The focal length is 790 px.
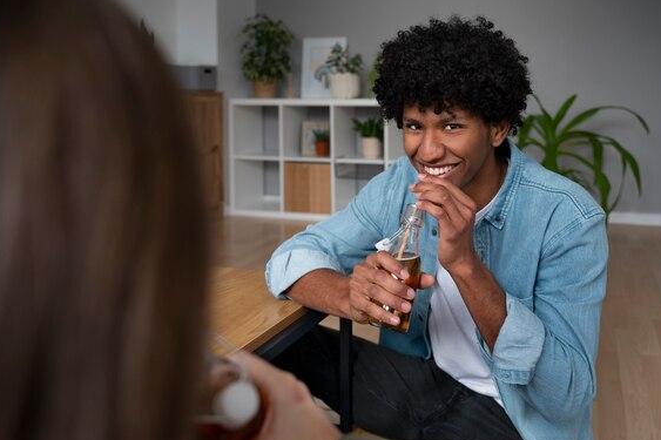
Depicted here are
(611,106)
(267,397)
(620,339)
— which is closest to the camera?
(267,397)

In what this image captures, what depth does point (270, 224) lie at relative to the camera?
5689 millimetres

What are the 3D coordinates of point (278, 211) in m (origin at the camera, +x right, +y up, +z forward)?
(-0.39, 0.06, 6.06)

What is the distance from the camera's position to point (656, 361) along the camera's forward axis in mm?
2861

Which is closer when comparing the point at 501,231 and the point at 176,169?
the point at 176,169

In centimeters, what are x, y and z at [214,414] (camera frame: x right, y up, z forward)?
(-8, -13, 53)

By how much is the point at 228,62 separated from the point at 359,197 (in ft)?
15.0

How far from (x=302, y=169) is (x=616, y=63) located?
7.72 feet

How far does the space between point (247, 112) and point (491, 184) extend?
4.78m

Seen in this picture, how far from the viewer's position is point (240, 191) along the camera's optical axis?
6155mm

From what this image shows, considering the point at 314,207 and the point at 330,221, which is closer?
the point at 330,221

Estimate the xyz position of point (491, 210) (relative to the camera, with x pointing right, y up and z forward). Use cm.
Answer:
(30, 2, 148)

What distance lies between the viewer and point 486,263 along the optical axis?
1.50 metres

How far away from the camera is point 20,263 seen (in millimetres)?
321

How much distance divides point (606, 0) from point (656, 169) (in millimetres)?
1232

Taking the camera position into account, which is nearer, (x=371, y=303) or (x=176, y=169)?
(x=176, y=169)

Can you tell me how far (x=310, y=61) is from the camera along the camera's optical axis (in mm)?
6158

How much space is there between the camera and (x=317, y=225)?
1652 mm

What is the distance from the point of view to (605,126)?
18.4ft

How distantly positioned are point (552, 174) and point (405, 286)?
42 centimetres

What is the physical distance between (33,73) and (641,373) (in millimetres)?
2766

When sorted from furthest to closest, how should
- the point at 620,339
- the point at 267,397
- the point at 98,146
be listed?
the point at 620,339 > the point at 267,397 > the point at 98,146

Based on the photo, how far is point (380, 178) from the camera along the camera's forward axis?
1685mm
